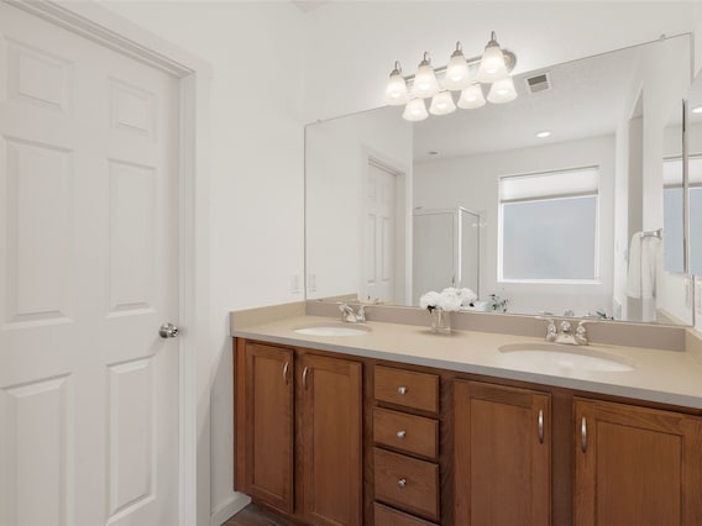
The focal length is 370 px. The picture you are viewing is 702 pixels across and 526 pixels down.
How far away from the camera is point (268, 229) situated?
83.8 inches

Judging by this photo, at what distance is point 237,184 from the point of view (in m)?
1.93

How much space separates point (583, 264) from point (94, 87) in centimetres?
213

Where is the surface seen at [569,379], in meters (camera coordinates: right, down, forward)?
(0.64, 0.34, 1.08)

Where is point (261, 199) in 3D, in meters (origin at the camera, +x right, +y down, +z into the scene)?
(-0.50, -0.35, 2.08)

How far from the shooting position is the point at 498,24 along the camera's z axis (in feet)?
5.85

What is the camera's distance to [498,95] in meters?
1.80

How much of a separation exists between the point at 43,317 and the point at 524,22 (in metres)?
2.31

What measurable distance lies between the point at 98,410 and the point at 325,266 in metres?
1.34

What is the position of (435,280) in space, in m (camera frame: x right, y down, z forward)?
(0.46, 0.10, 2.02)

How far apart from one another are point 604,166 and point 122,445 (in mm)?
2325

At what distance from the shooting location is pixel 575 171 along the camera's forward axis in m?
1.66

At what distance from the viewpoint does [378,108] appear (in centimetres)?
215

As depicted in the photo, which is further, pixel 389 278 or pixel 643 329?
pixel 389 278

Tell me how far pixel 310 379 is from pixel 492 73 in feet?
5.31

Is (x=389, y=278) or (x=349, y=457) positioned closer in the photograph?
(x=349, y=457)

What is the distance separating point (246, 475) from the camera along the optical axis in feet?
6.01

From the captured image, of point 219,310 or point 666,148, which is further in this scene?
point 219,310

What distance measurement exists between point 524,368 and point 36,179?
5.66 feet

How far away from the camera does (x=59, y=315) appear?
1334 mm

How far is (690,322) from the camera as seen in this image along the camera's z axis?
1357 millimetres
